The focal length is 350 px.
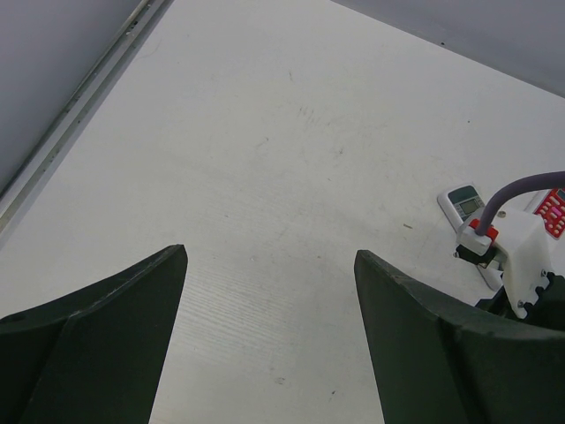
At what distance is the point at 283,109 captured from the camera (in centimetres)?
45.1

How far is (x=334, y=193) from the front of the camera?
0.42 metres

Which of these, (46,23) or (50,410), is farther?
(46,23)

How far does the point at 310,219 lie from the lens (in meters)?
0.40

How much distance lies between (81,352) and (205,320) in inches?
10.47

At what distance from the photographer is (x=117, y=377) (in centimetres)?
9.1

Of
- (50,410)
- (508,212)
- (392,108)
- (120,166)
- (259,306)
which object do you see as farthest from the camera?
(392,108)

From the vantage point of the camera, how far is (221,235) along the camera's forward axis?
0.37 m

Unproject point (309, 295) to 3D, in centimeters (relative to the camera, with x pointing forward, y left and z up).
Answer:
(36.0, -3.0, -8.2)

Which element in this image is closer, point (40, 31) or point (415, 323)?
point (415, 323)

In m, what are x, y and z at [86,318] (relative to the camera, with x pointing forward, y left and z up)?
(0.077, 0.044, -0.023)

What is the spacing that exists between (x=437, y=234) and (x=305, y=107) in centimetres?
23.4

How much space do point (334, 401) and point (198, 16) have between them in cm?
51.2

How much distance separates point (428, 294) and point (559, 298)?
0.765 feet

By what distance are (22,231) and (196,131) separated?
204 mm

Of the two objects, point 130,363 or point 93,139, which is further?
point 93,139

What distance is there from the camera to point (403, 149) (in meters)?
0.47

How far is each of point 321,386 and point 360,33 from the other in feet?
1.67

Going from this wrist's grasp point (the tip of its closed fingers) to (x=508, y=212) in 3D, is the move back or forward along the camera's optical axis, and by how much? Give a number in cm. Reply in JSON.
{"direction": "forward", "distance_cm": 10.9}

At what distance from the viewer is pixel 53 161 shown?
1.185 ft

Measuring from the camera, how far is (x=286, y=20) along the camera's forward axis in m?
0.52

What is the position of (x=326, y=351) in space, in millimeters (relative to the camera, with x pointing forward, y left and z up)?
(342, -45, -134)

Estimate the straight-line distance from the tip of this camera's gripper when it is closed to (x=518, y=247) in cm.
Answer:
19.2

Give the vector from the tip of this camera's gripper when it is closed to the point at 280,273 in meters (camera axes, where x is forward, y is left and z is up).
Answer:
(0.214, -0.005, -0.043)

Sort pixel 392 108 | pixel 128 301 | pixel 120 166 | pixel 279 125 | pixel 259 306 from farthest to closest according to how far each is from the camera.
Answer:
pixel 392 108 > pixel 279 125 > pixel 120 166 > pixel 259 306 > pixel 128 301

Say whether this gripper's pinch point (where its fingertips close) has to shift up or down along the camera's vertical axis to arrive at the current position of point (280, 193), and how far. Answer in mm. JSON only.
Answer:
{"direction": "up", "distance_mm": 42}

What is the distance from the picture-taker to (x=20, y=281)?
309 millimetres
